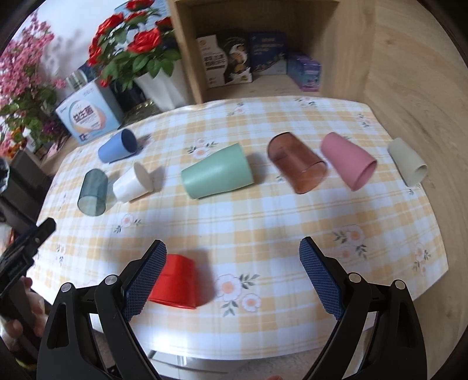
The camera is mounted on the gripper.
Operator: Tap the brown translucent cup at (301,167) on its left side, camera view. Does the brown translucent cup at (301,167) end up closer or farther, relative to the green cup at (225,170)?
Robot: farther
Operator: If the arm slides the red cup at (174,289) to the right in the image, does that move it toward or away from the pink cup at (354,165)?
Robot: toward
Operator: If the robot visits the red cup at (174,289) first and then the pink cup at (354,165), which way does it travel between them, left or right?
Robot: right
